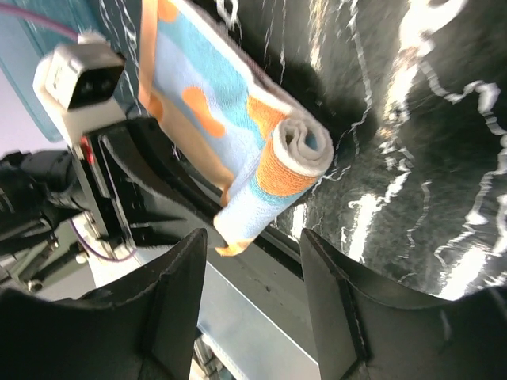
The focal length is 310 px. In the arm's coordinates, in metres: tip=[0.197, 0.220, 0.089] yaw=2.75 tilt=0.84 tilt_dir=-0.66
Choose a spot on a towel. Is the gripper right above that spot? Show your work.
Towel: pixel (250, 138)
Spot straight below the gripper: (346, 170)
Error right in the image ≈ -0.065 m
Error up in the image ≈ 0.003 m
Image right, in the arm's axes = (cos(yaw), sin(yaw)) = (cos(2.75), sin(2.75)) = (-0.924, 0.382)
Image up, in the arm's axes = (-sin(yaw), cos(yaw)) = (-0.382, -0.924)
Move = error right · image right + error up · image up = -0.065 · (-0.924, 0.382) + 0.003 · (-0.382, -0.924) = (0.059, -0.028) m
Goal = tip + move = (0.197, 0.220) + (0.059, -0.028) = (0.256, 0.192) m
Length of the move = √(0.059² + (-0.028)²) = 0.065 m
Lined up (within 0.02 m)? 0.065 ≥ 0.02, so no
